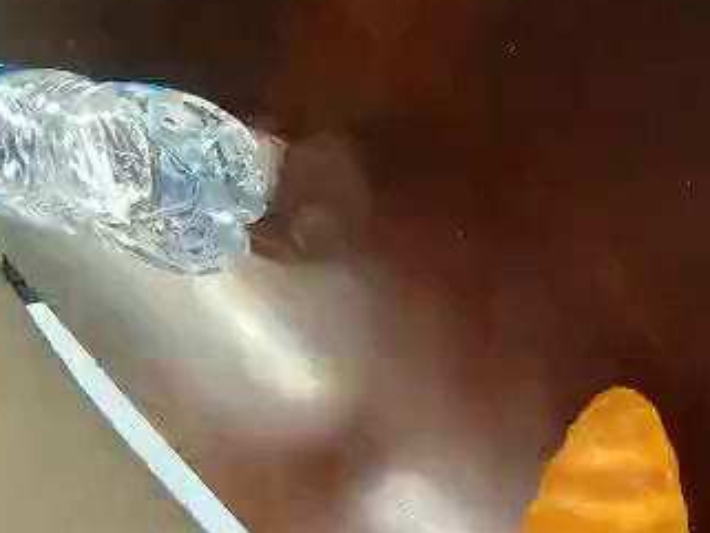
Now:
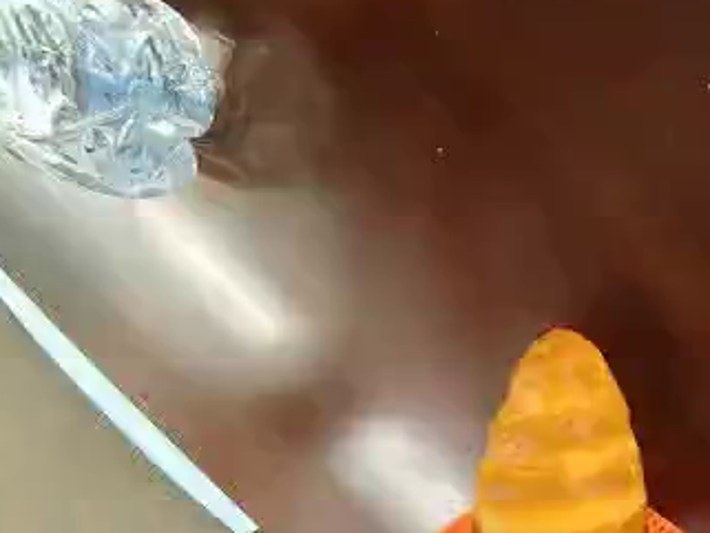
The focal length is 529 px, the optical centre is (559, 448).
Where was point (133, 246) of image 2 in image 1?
[188, 314]
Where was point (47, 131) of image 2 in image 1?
[125, 219]
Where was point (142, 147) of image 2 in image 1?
[204, 232]
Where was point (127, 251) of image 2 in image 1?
[181, 318]
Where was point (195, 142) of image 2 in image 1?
[249, 227]
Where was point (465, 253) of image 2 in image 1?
[479, 321]
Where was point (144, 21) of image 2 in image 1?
[213, 129]
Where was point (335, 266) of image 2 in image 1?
[364, 332]
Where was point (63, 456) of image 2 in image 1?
[100, 503]
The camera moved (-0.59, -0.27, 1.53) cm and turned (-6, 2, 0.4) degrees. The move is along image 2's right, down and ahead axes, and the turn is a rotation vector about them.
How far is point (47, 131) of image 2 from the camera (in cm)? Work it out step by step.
In image 1: (125, 219)
Lens distortion: too large to triangulate
Estimated depth: about 15.7 cm
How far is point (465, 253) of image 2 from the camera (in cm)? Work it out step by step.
In image 1: (479, 321)
Lens distortion: small
Corrected for the turn = (479, 321) rotated by (6, -2, -0.4) degrees = (456, 260)
Disparity in x = 456 - 465 = -9 px, too small to triangulate
Estimated depth: about 17.9 cm
